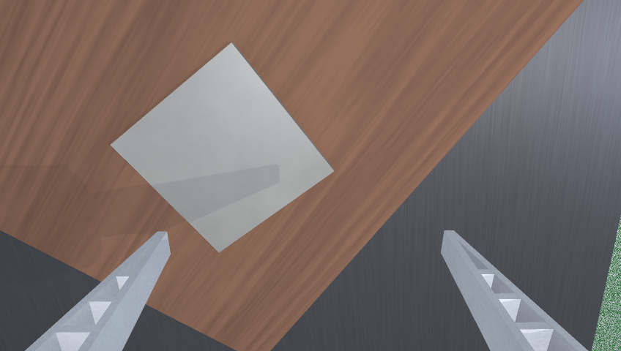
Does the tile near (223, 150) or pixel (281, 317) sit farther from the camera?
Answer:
pixel (281, 317)
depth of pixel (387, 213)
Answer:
approx. 10.9 inches
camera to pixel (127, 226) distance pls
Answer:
approx. 10.8 inches
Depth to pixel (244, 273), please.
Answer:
approx. 11.5 inches
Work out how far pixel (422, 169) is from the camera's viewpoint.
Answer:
approx. 10.4 inches
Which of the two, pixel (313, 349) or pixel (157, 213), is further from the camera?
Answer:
pixel (313, 349)
